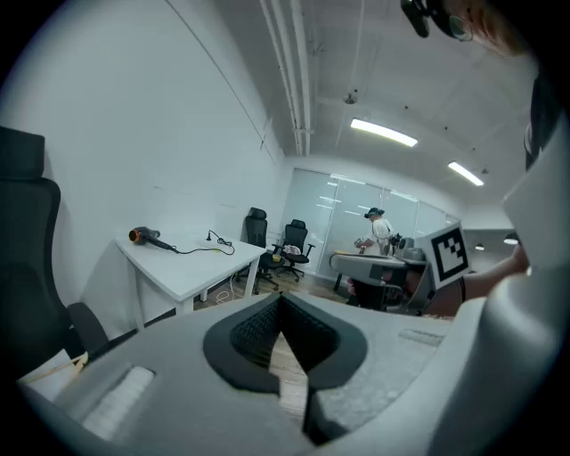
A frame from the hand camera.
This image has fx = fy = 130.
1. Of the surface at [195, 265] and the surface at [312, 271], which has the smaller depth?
The surface at [195, 265].
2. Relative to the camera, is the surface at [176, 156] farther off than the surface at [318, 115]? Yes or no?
No.
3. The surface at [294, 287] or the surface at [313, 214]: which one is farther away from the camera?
The surface at [313, 214].
